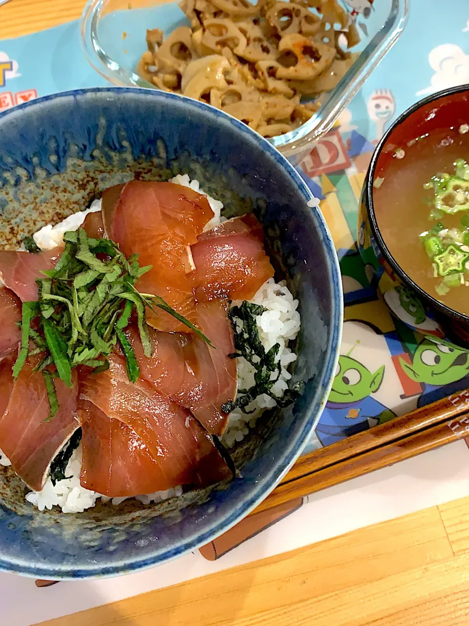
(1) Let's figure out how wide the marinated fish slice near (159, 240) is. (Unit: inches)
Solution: 1.3
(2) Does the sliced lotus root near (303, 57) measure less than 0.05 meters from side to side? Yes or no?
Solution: Yes
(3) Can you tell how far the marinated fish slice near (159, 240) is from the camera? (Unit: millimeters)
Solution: 207
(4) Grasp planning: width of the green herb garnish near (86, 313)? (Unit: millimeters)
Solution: 46
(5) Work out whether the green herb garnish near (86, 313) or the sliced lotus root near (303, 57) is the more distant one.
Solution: sliced lotus root
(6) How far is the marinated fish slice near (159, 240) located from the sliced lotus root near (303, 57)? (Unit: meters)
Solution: 0.136
